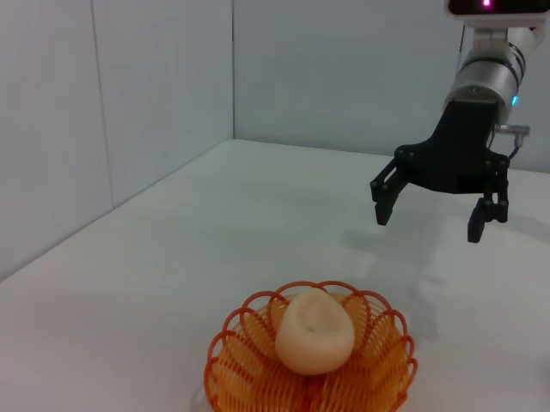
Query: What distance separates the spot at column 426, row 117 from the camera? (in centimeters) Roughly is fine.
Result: 89cm
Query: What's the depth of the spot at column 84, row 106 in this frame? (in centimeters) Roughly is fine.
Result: 58cm
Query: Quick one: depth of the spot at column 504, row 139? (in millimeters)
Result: 872mm
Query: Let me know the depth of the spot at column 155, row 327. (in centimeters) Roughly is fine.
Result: 45cm
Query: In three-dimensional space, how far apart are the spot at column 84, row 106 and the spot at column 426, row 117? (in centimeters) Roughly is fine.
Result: 56cm
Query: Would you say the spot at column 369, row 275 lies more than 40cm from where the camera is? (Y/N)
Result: Y
